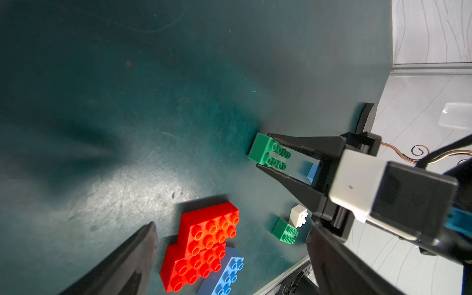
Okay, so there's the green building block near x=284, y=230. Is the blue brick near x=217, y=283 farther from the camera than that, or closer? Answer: Closer.
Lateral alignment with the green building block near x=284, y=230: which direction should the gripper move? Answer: Right.
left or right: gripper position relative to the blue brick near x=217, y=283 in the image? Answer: Right.
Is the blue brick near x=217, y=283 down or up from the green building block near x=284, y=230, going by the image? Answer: Down.
